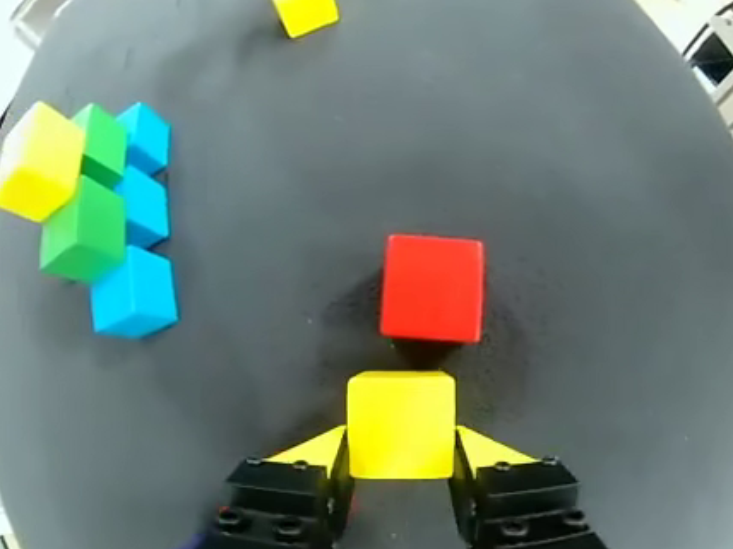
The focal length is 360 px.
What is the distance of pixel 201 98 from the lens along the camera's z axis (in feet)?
0.584

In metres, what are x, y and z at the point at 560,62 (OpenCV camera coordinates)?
(0.100, -0.116, 0.148)

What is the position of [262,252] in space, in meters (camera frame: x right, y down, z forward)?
(-0.044, -0.010, 0.150)

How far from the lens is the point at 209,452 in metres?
0.136

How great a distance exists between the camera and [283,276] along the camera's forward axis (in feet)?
0.479

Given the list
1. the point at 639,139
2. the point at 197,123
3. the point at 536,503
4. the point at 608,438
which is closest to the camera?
the point at 536,503

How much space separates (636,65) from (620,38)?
1.00 inches

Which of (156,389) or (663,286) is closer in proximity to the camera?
(663,286)

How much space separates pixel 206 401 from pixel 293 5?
0.202 meters

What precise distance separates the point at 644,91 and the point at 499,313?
15.9cm

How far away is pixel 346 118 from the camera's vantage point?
15.7 cm

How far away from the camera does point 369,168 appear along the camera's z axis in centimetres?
15.0

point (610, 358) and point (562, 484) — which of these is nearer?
point (562, 484)

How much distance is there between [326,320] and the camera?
139 millimetres

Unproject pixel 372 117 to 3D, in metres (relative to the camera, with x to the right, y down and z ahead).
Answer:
(0.002, -0.073, 0.155)

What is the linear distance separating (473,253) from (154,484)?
0.184 metres

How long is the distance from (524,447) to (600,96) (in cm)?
17.3

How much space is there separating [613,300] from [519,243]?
47 mm

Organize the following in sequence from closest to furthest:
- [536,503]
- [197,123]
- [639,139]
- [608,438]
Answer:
1. [536,503]
2. [608,438]
3. [639,139]
4. [197,123]

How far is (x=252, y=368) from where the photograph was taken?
14.0 cm

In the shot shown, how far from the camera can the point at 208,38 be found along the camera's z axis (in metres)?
0.193

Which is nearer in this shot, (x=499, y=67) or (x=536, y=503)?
(x=536, y=503)

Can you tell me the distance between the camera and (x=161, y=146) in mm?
166
